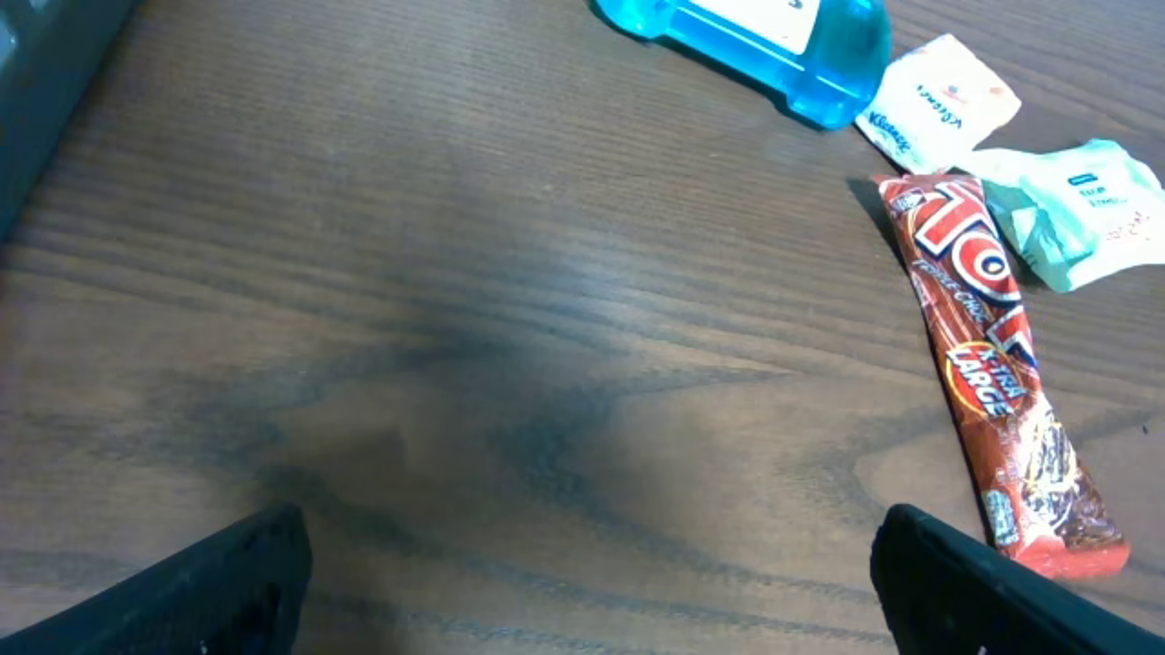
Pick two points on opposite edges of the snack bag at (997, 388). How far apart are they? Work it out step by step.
Actual span ≈ 16.6 cm
Opposite edges: (910, 176), (1074, 576)
Span in pixels = √((1074 - 910)² + (576 - 176)²) = 432 px
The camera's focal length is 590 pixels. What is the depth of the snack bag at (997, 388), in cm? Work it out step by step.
Depth = focal length × actual span / span in pixels = 590 × 16.6 / 432 = 22.7 cm
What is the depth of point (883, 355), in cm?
24.0
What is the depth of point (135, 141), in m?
0.191
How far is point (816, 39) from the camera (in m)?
0.257
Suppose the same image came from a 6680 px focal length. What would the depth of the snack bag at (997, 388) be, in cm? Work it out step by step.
Depth = focal length × actual span / span in pixels = 6680 × 16.6 / 432 = 256.7 cm
